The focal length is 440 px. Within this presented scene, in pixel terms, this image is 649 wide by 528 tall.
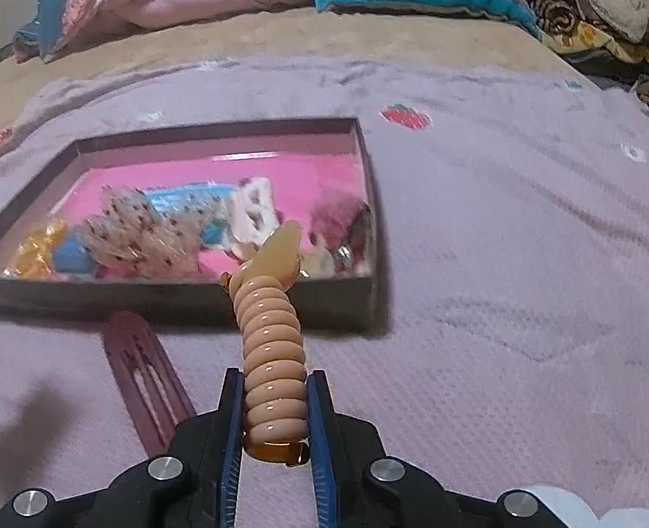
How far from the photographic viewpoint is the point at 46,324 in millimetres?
253

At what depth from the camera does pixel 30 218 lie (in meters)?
0.341

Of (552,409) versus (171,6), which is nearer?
(552,409)

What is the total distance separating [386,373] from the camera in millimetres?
225

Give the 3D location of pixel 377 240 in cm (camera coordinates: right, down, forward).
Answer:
(3.8, -1.7, 30.8)

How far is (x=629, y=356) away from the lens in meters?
0.219

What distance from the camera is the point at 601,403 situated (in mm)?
199

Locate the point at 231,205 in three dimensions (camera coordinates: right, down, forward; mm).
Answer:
(-65, -41, 303)

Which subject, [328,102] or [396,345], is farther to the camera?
[328,102]

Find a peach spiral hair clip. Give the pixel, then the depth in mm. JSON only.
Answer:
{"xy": [272, 357], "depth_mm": 116}

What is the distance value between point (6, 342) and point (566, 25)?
175.5cm

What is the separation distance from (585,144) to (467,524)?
47.9 centimetres

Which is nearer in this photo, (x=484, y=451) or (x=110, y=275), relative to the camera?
(x=484, y=451)

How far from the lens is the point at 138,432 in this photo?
19.8 centimetres

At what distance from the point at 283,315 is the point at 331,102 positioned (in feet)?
1.422

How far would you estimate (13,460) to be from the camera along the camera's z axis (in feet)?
0.583

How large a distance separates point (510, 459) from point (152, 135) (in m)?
0.417

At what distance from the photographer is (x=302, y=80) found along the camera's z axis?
57.9 cm
